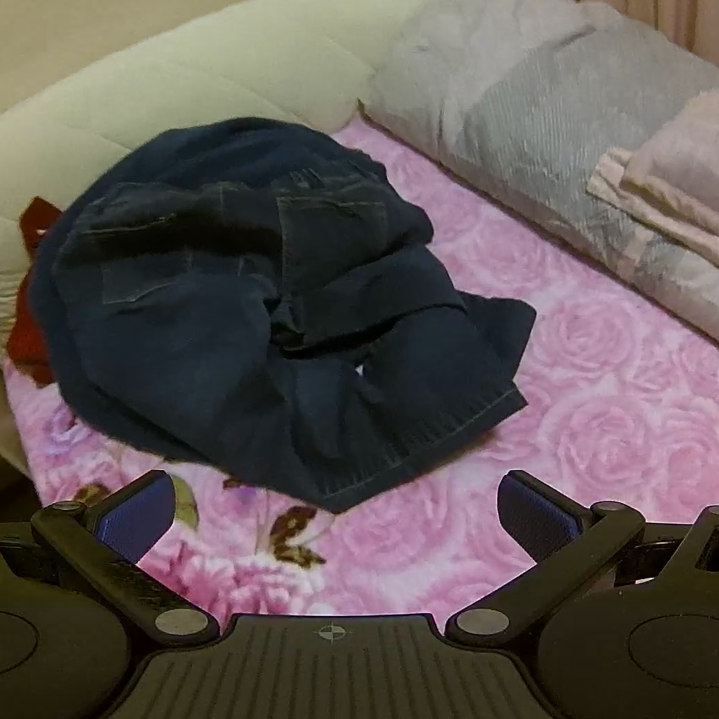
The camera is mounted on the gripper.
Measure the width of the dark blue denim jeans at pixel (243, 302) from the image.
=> 37.6 centimeters
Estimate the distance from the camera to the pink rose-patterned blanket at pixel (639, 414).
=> 47.0 centimeters
